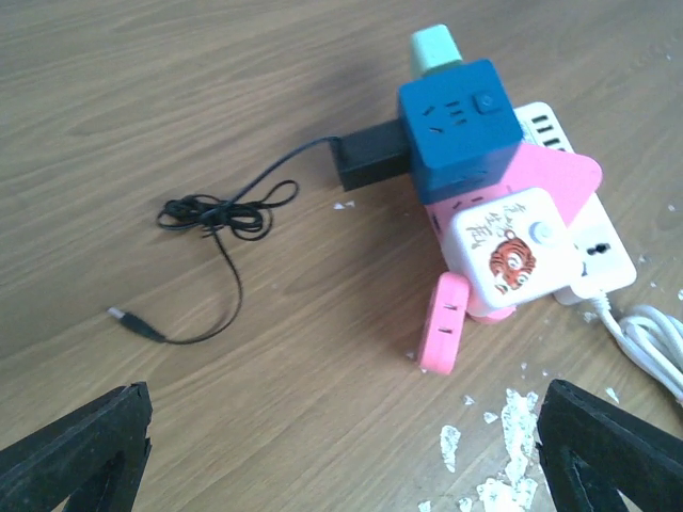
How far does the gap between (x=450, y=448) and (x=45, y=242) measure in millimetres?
276

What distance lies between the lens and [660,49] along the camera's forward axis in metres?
0.493

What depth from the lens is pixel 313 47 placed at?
34.8cm

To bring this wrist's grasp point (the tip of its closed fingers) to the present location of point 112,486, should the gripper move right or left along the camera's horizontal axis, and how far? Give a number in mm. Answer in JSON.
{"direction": "left", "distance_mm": 46}

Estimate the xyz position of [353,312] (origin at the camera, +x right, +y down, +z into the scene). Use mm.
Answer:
(9, 34, 278)

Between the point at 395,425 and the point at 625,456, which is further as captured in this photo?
the point at 395,425

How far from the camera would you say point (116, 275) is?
246 mm

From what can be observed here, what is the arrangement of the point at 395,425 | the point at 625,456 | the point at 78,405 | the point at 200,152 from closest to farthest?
the point at 625,456 → the point at 78,405 → the point at 395,425 → the point at 200,152

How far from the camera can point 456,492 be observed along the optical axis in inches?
10.07

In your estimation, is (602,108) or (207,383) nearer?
(207,383)

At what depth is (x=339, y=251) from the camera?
0.953 feet

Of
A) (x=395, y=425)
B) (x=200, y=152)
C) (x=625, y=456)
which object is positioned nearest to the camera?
(x=625, y=456)

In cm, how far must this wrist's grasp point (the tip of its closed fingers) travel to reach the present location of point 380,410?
17.7

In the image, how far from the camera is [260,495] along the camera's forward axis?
8.95 inches

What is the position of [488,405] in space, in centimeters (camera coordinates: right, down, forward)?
(10.0, 9.8, 28.1)

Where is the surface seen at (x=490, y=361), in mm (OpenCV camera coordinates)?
(106, 71, 293)

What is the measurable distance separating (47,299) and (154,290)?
5.6 centimetres

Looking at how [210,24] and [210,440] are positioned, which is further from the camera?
[210,24]

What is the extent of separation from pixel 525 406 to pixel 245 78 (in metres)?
0.315

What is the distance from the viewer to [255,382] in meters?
0.247

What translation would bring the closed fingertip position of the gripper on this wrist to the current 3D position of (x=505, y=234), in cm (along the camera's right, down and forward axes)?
(8.7, -4.8, 12.8)

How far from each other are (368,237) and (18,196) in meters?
0.219

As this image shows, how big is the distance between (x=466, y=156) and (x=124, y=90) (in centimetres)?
23.5

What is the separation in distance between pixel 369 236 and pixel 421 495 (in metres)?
0.169

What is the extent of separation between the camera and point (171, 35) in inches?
12.35

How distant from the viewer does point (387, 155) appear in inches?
10.22

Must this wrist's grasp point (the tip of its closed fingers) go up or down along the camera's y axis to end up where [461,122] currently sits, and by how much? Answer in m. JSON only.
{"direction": "up", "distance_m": 0.114}
